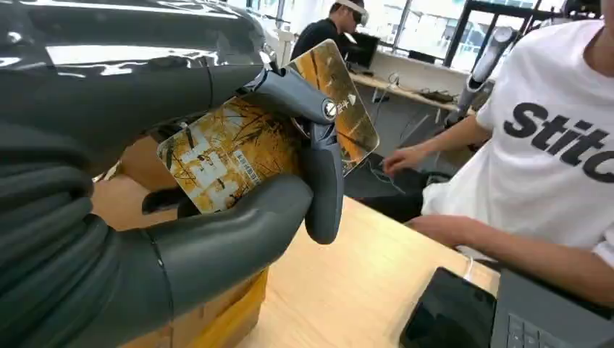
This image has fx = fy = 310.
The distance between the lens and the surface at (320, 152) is 5.3 in.
